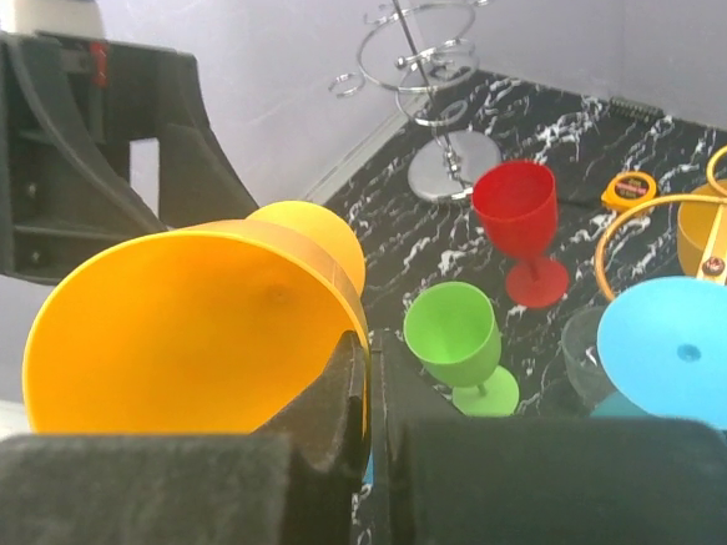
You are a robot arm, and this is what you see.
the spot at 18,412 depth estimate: 49.1 cm
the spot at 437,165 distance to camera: 82.5 cm
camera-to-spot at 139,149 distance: 75.9 cm
